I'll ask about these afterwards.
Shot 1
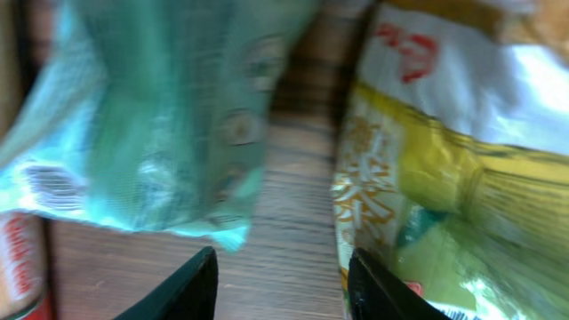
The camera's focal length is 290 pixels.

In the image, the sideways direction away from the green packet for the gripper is right.
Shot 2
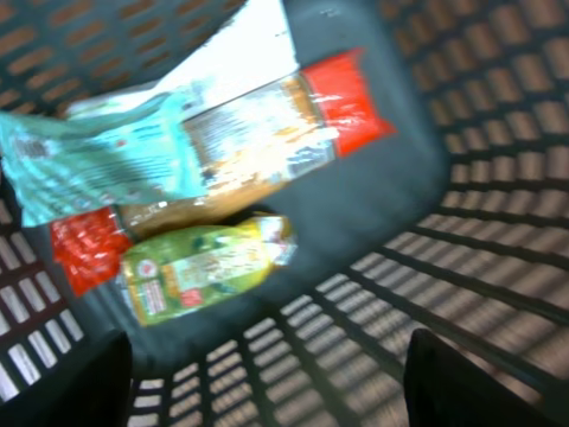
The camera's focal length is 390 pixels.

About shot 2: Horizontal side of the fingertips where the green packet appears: left
